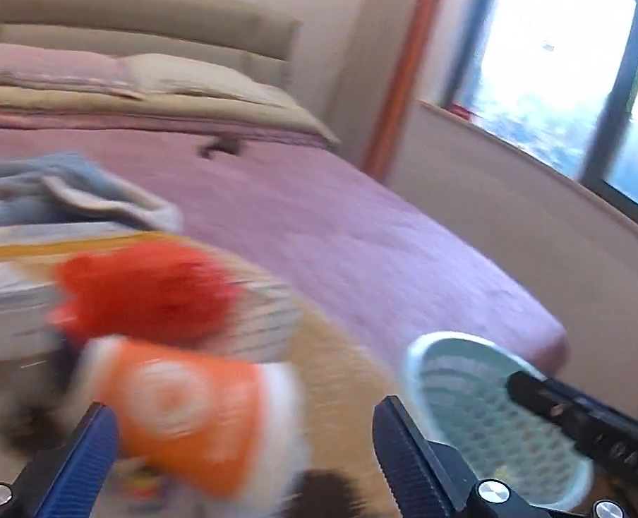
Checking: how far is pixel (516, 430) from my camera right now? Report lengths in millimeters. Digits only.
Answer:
519
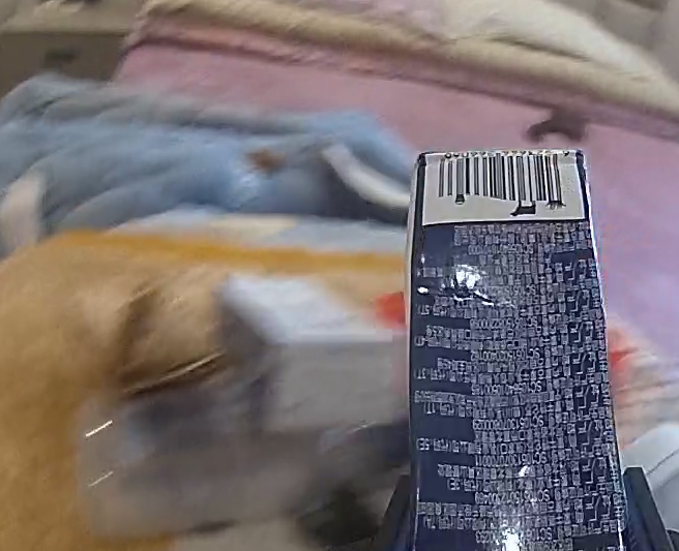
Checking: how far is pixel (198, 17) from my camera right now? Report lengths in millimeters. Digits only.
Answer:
1403
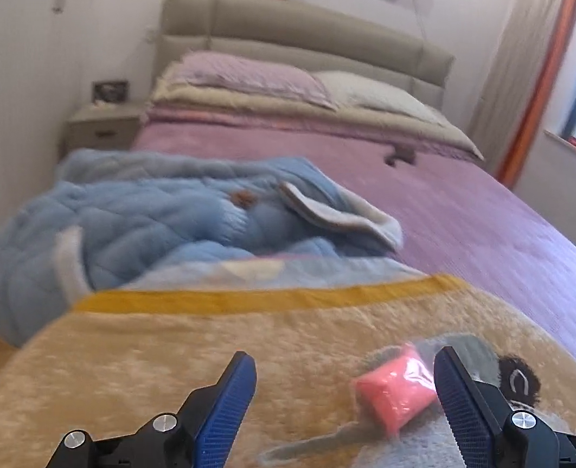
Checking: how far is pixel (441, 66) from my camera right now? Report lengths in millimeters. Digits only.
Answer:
1950
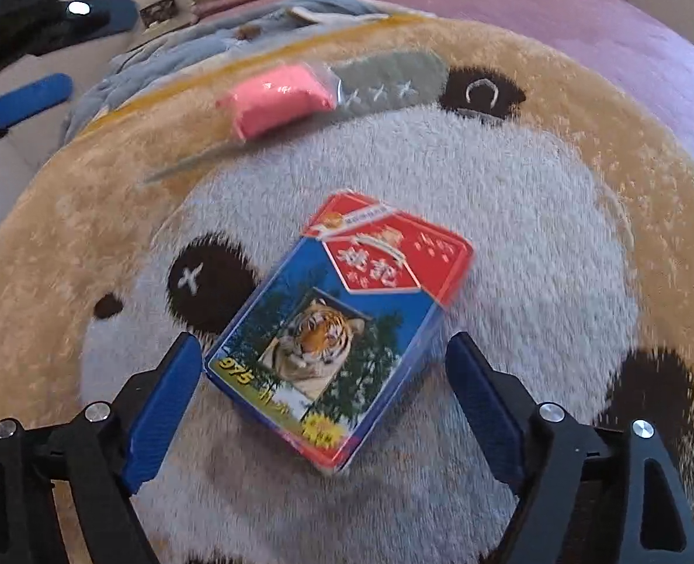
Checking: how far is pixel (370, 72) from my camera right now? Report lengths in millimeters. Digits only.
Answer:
199
